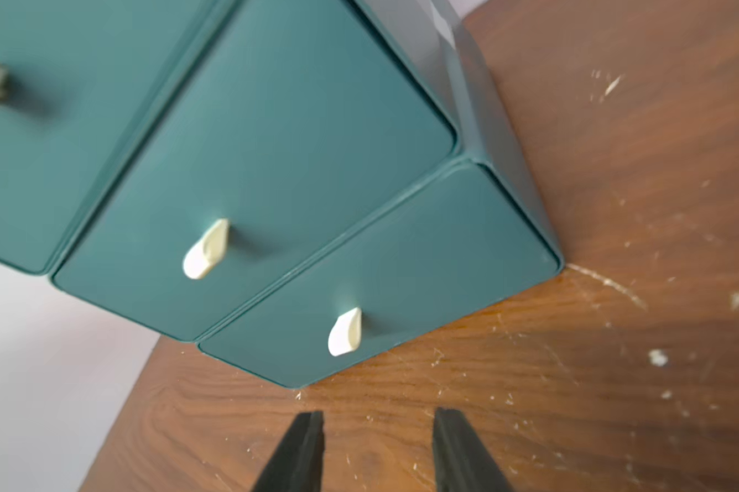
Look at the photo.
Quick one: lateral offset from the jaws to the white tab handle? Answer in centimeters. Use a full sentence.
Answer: The arm's lateral step to align the jaws with the white tab handle is 6 cm to the left.
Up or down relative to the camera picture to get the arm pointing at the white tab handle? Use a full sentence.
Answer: For the fingers to point right at the white tab handle, the wrist-cam view says move up.
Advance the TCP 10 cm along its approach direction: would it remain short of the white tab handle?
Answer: no
